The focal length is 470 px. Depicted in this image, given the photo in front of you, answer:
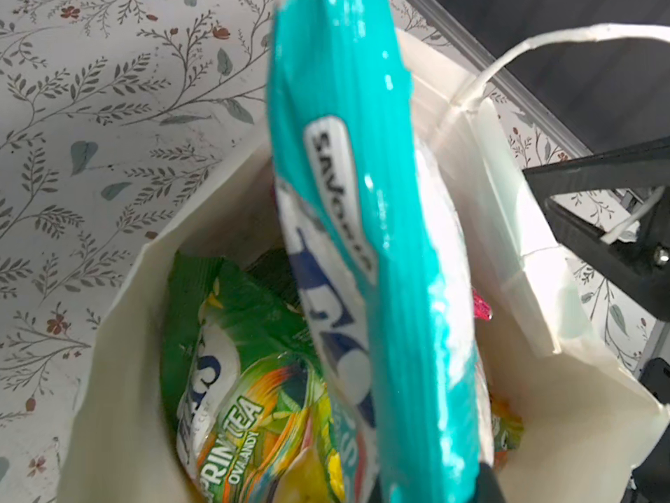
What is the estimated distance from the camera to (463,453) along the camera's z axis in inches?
2.61

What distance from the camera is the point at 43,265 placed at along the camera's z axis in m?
0.406

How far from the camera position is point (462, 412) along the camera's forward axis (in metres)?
0.066

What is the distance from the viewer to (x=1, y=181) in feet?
1.389

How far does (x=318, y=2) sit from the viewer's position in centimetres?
6.4

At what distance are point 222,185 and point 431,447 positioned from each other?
12.3 cm

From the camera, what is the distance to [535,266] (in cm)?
17.3

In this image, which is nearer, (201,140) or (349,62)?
(349,62)

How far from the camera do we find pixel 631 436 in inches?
6.94

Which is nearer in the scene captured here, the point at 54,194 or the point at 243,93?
the point at 54,194

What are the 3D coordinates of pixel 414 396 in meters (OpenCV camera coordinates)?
(0.011, 0.018, 0.065)

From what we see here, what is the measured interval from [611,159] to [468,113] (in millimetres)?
64

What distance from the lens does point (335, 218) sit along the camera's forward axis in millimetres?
69

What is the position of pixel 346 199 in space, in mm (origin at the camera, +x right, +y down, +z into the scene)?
(2, -7, 66)

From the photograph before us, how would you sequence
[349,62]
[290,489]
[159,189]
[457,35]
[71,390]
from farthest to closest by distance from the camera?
[457,35] > [159,189] > [71,390] > [290,489] > [349,62]

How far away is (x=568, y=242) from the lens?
18.8 centimetres

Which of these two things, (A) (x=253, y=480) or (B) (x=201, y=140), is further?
(B) (x=201, y=140)

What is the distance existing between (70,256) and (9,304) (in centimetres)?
4.6

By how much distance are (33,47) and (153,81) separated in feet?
0.316

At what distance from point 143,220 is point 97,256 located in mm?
41

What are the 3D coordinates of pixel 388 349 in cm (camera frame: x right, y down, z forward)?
(0.8, 1.3, 6.6)

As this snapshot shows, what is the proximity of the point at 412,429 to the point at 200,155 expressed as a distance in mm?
423

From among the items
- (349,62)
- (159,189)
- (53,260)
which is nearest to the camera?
(349,62)
